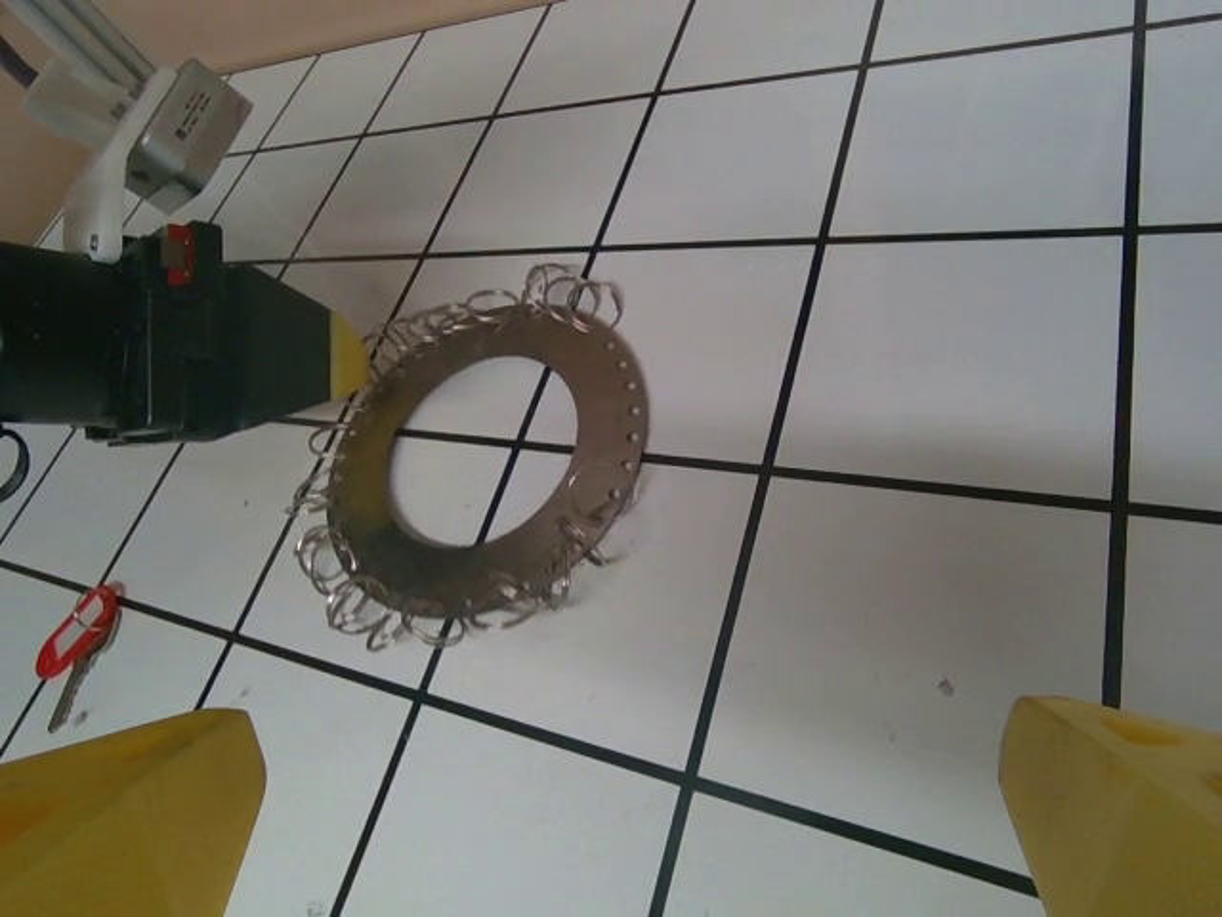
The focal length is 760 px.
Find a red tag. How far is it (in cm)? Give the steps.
Position in the image: (90, 619)
Edges: (43, 676), (115, 590)
Apparent size = sqrt((115 - 43)^2 + (676 - 590)^2) = 112 px
Actual size: about 4.7 cm
Distance = focal length * actual size / apparent size = 760 * 4.7 / 112 = 31.9 cm
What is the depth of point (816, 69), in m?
0.338
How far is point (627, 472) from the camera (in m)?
0.271
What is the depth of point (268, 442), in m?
0.357
